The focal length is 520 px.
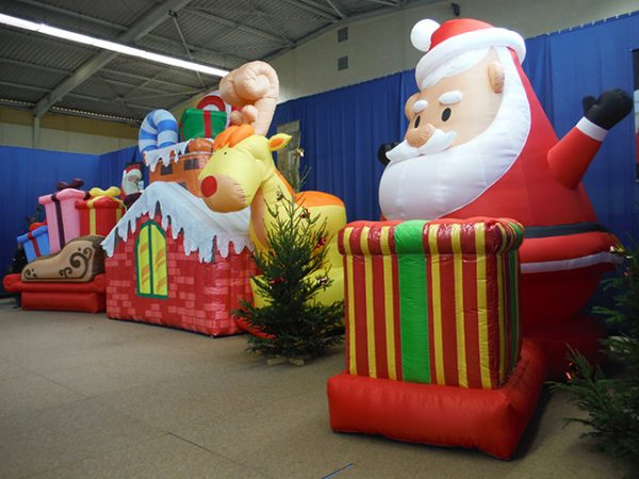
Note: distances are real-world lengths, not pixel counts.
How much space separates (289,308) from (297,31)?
23.8 ft

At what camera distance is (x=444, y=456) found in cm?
196

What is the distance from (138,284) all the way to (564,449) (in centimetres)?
418

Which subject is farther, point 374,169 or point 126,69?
point 126,69

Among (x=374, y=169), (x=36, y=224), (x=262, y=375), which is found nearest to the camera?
(x=262, y=375)

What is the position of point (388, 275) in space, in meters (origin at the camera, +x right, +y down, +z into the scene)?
(0.28, 0.15, 2.12)

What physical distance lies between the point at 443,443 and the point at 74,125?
45.3 feet

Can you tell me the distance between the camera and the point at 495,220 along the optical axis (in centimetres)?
197

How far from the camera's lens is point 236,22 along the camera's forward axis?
28.2 feet

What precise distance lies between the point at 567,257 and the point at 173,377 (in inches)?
92.8

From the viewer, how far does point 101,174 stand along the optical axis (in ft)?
34.0

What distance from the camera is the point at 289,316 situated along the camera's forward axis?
353 centimetres

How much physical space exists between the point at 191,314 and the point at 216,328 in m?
0.34

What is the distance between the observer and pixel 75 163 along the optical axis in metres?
10.1

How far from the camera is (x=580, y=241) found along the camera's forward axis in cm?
265

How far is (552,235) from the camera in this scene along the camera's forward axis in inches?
104

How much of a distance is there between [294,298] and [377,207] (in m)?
2.11

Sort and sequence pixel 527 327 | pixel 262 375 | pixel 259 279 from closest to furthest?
pixel 527 327 < pixel 262 375 < pixel 259 279

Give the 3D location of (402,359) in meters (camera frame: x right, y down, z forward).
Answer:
(0.33, 0.48, 2.09)

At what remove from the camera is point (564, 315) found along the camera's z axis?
277 cm

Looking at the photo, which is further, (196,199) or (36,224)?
(36,224)

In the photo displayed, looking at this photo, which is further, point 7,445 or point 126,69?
point 126,69

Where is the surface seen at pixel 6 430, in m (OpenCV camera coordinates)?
(-1.43, 0.87, 2.38)
